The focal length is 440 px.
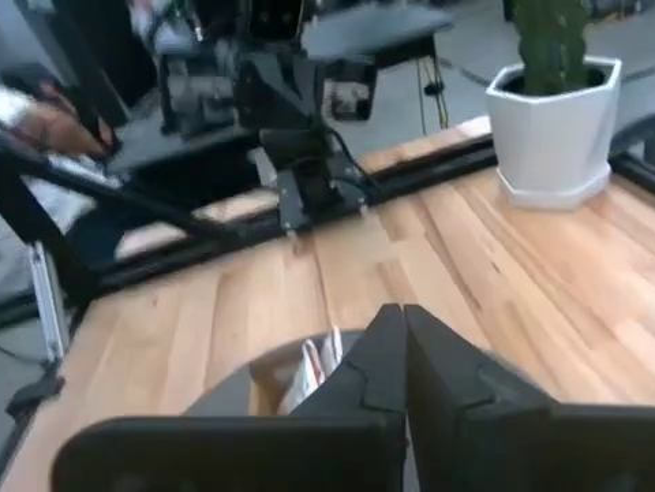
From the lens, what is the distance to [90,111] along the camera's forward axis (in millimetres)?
2073

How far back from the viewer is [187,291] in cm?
60.6

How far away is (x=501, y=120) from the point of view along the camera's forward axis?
484 millimetres

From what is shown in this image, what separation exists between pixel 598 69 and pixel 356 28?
0.71 meters

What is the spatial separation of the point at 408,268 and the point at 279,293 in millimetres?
158

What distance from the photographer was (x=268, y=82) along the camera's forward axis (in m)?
0.34

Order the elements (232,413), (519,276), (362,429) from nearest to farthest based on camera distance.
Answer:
(362,429), (232,413), (519,276)

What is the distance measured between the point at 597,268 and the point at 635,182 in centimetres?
16.4

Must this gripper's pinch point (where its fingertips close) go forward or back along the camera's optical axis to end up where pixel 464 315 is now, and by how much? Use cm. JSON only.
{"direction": "forward", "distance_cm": 30.8}

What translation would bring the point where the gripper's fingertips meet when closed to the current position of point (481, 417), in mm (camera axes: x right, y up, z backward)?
(1, -3, 52)

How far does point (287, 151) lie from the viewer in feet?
1.89

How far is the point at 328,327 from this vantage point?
1.515ft

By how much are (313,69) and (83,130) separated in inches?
69.93

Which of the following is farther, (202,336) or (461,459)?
(202,336)

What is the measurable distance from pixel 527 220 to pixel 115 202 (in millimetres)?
516

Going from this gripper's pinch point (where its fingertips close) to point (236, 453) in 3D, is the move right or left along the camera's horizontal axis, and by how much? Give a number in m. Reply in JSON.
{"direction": "left", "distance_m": 0.026}

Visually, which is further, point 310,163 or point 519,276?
point 310,163

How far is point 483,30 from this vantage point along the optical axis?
15.603 feet

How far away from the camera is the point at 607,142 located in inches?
18.52

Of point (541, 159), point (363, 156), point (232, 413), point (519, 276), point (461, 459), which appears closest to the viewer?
point (461, 459)

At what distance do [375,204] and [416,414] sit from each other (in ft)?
1.86

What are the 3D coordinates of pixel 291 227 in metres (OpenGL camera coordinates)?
(-0.048, 0.025, -0.616)

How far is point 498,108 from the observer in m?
0.48

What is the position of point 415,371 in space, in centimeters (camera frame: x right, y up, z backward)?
(1.7, -2.4, -8.2)

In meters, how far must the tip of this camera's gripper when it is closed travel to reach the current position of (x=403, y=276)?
0.39

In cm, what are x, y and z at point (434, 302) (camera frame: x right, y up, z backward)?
(10.9, -5.8, -44.2)

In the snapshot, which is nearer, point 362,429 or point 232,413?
point 362,429
